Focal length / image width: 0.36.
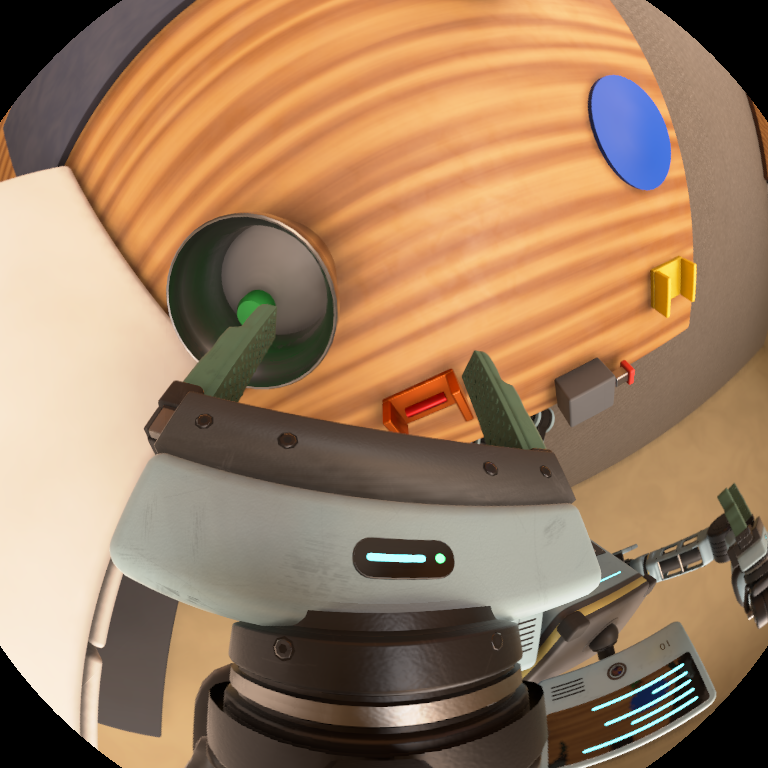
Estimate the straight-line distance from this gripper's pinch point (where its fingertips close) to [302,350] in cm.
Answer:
15.1

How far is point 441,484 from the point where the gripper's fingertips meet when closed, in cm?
10.3

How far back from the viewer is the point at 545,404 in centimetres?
41.8

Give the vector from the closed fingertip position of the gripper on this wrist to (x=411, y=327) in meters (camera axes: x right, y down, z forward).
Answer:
(0.038, -0.045, 0.182)

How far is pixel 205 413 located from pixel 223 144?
1.045 feet

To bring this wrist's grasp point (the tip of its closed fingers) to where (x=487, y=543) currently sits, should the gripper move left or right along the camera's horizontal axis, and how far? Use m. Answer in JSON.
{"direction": "right", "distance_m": 0.026}

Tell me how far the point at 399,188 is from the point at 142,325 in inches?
13.23

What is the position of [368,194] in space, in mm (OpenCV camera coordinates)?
(-16, -191, 237)

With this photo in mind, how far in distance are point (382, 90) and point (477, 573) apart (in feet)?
1.130

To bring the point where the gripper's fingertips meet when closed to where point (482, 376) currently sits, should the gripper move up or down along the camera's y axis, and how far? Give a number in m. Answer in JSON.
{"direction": "down", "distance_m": 0.019}

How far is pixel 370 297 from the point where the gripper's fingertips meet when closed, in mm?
175

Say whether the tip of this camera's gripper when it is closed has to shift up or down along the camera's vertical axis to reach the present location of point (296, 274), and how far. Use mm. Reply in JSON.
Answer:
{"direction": "up", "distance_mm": 99}

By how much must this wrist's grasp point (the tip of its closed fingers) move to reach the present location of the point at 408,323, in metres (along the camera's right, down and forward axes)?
(0.034, -0.050, 0.179)

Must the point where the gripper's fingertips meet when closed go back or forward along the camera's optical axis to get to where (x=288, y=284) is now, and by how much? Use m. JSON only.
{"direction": "forward", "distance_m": 0.141}

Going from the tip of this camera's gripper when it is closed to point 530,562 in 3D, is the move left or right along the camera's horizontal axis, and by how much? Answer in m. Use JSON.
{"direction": "right", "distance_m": 0.036}

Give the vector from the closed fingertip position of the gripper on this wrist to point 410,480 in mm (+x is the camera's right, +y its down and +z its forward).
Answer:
(10, 44, -92)

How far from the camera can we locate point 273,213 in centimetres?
24.3

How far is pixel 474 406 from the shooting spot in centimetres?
14.1

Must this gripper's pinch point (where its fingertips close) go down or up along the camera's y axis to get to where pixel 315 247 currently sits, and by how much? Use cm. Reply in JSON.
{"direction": "up", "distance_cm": 8.2}

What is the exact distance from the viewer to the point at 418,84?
0.159m
